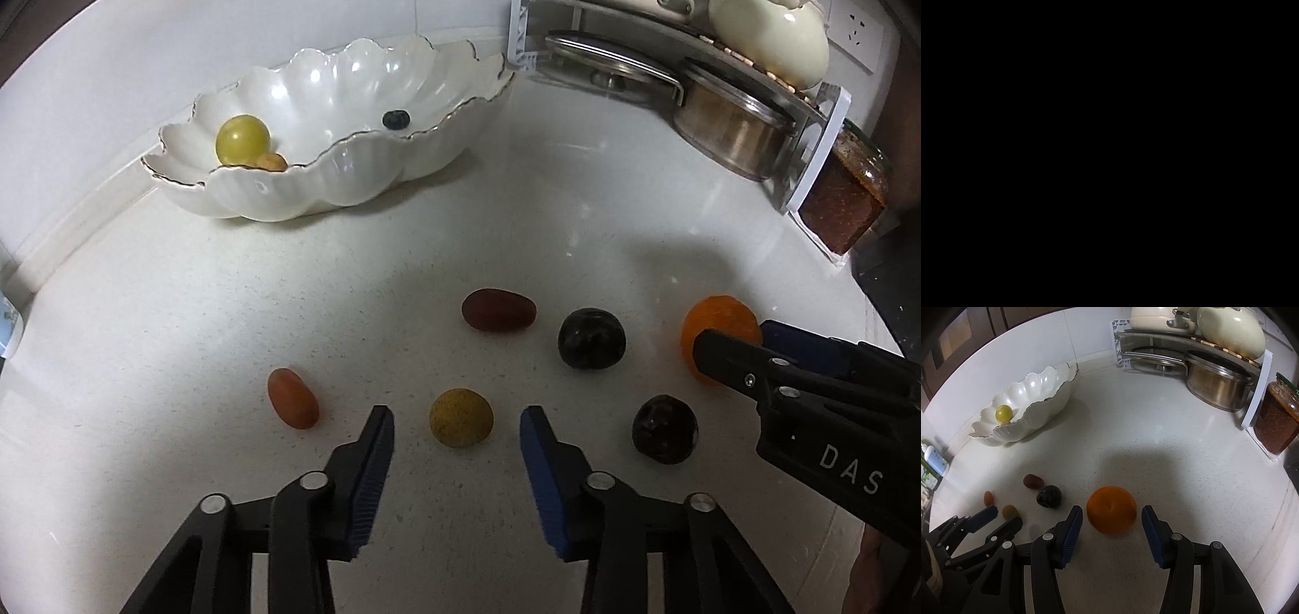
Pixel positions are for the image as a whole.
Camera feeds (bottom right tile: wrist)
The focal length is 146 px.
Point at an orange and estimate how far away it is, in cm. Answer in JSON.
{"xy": [1111, 509], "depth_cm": 11.3}
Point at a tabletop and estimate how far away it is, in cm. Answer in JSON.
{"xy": [1157, 449], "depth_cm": 18.2}
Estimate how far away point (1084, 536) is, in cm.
13.4
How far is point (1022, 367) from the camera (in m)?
0.29
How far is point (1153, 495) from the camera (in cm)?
14.9
